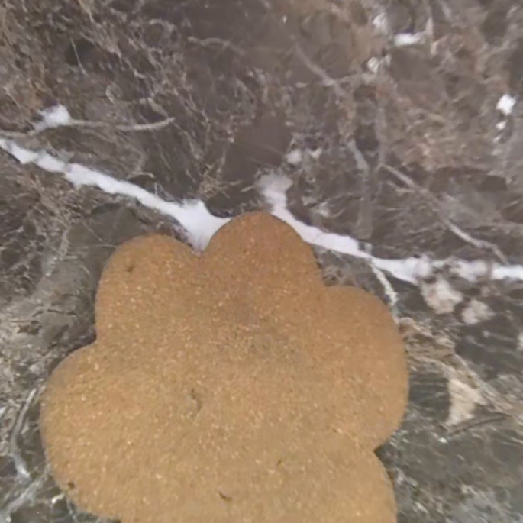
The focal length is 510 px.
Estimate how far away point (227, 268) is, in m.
0.165
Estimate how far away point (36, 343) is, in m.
0.165
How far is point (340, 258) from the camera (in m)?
0.175
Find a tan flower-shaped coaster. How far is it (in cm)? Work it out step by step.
Location: (225, 410)
Endpoints: (53, 471), (406, 371)
Size in pixels = √((406 − 53)² + (471 − 371)²) = 367 px
Physical size ≈ 11.6 cm
Depth = focal length × physical size / size in pixels = 510 × 11.6 / 367 = 16.1 cm
